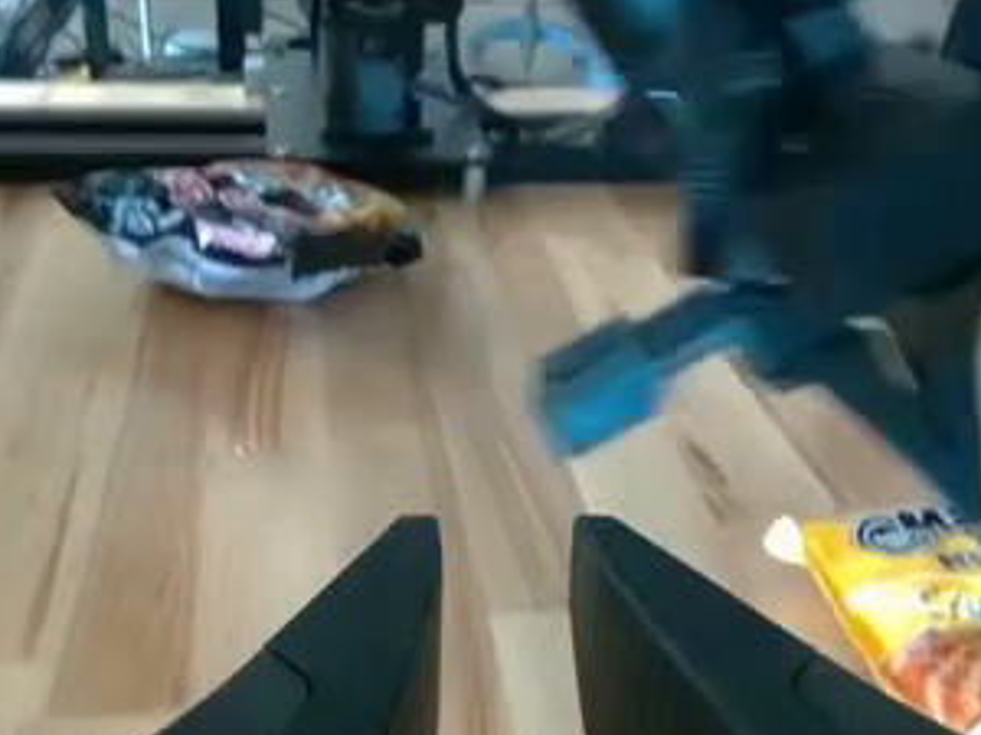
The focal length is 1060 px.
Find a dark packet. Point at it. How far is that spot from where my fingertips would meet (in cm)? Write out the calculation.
Where the fingertips would meet: pixel (520, 569), depth ≈ 11.0 cm
Dark packet: pixel (240, 227), depth ≈ 43.6 cm
Forward = object depth - fingertip depth = 43.6 - 11.0 = 32.6 cm
Right of the fingertips ≈ -8.5 cm
Down from the fingertips ≈ -8.4 cm
Straight-line distance = sqrt(forward^2 + right^2 + down^2) = sqrt(32.6^2 + (-8.5)^2 + (-8.4)^2) = 34.7 cm
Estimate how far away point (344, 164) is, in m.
0.584
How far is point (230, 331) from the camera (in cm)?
45.9
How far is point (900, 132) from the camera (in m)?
0.229
